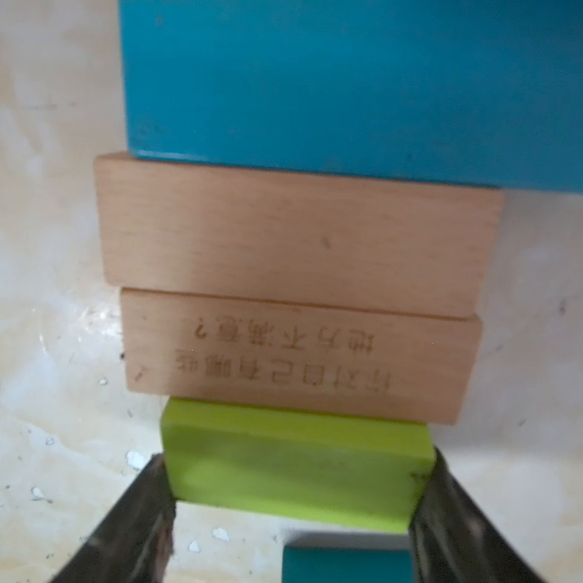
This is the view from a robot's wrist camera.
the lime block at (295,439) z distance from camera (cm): 7.8
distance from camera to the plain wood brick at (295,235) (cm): 6.7
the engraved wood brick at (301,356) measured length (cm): 7.4
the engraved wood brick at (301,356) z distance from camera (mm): 75
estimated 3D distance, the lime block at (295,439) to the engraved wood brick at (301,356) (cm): 1.8
